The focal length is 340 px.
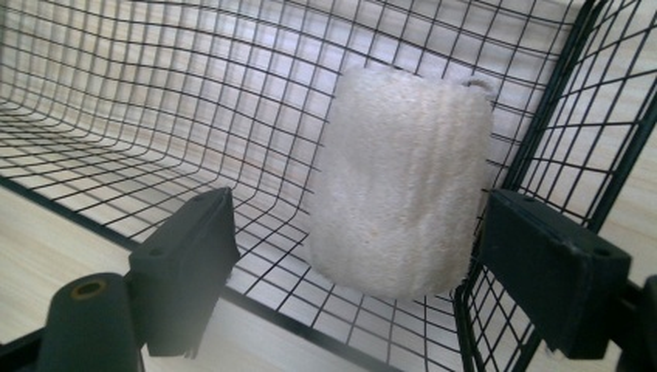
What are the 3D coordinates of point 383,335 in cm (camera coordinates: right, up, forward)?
(3.1, -8.2, 18.5)

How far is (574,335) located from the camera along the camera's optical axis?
0.063 m

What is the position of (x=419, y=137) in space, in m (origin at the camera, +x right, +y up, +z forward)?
(0.029, 0.015, 0.107)

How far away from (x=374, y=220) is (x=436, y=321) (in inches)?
3.74

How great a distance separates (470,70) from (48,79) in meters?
0.276

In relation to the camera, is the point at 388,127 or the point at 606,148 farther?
the point at 606,148

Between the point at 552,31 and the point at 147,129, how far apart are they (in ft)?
0.741

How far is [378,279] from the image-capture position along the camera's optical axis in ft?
0.370

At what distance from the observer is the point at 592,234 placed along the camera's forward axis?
67mm

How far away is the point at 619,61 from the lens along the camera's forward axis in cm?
13.8

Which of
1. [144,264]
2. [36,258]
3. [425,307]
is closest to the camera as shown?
[144,264]

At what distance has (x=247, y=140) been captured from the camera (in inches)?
7.59

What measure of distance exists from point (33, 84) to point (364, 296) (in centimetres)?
27.5

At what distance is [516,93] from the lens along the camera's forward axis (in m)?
0.151

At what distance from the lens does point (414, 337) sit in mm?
180

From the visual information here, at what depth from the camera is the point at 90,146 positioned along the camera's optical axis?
0.232 metres

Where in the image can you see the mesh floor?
[155,99]

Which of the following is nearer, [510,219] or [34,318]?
[510,219]
